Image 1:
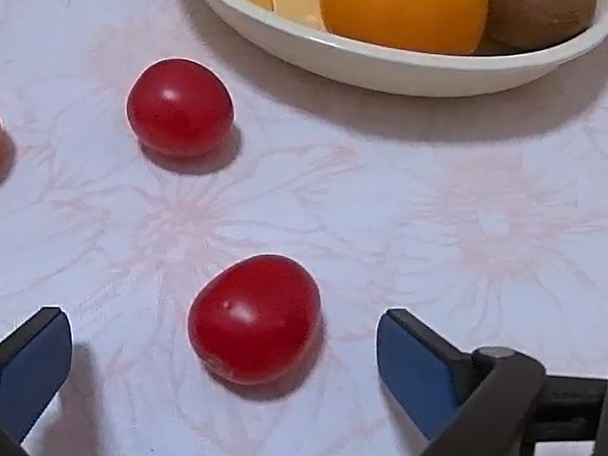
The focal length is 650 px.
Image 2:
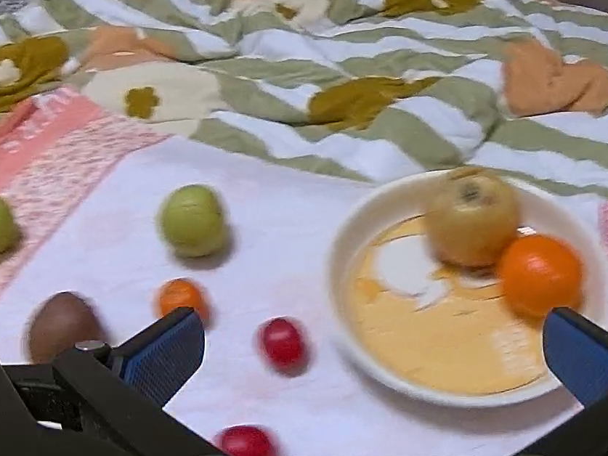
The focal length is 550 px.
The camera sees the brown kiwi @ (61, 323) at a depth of 12.2 inches.
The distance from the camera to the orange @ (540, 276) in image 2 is 13.0 inches.
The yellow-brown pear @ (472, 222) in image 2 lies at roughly 14.0 inches from the camera.
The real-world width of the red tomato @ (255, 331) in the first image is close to 1.3 inches.
